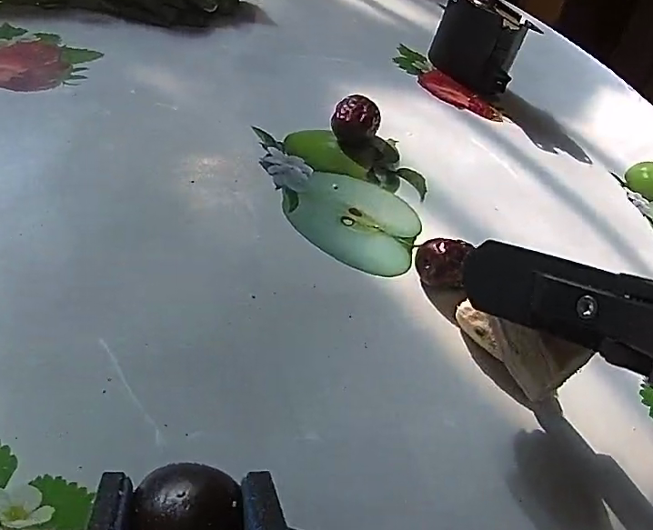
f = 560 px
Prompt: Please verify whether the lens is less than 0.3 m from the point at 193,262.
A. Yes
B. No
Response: A

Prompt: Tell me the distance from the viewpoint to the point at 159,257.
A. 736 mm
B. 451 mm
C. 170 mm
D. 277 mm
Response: C

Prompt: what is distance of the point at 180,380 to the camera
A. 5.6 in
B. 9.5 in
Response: A

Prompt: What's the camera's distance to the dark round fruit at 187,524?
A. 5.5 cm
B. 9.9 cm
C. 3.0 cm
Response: B

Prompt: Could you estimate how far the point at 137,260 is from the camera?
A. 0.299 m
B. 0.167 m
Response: B

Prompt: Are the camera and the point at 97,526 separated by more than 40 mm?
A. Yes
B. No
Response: A

